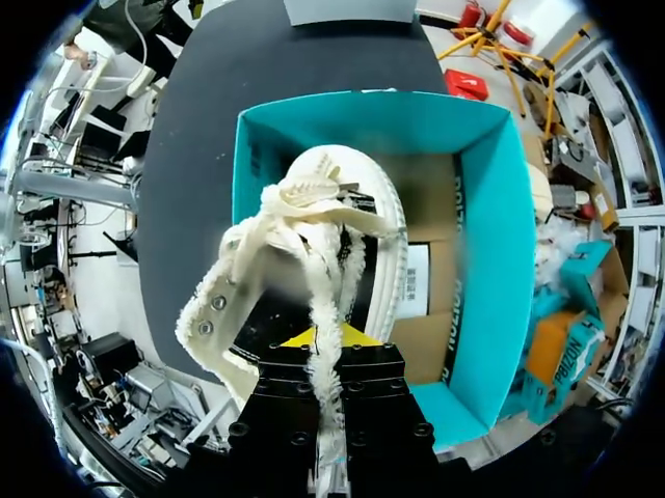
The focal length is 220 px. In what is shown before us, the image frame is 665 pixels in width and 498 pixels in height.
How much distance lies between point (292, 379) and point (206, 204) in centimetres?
36.1

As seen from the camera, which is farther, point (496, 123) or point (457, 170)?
point (457, 170)

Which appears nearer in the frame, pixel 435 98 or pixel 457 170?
pixel 435 98

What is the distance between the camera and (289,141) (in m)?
0.249

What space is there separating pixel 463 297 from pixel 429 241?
9.9 cm

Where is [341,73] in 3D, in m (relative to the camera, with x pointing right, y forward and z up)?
(0.013, 0.310, 0.317)

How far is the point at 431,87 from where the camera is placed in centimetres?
29.6

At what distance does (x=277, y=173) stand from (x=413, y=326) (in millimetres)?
294

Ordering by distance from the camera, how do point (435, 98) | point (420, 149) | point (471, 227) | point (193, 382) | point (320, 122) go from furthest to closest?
point (193, 382)
point (420, 149)
point (471, 227)
point (320, 122)
point (435, 98)

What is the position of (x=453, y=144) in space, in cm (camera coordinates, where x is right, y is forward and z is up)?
(16.9, 25.4, 14.5)

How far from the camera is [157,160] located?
1.147ft

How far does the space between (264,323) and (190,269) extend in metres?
0.330

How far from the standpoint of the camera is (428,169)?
0.981ft

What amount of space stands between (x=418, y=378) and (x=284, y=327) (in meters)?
0.316

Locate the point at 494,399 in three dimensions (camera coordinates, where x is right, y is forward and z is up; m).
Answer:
(0.199, 0.167, -0.192)

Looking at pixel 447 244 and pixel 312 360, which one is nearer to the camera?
pixel 312 360

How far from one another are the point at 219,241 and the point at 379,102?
0.317 meters

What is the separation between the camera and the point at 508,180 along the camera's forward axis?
0.176 metres

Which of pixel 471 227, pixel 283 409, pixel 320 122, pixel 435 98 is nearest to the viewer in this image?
pixel 283 409

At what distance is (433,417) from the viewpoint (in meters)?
0.222

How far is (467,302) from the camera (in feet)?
0.868

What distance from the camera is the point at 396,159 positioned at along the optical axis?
0.303 m

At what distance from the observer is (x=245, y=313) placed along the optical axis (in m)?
0.114
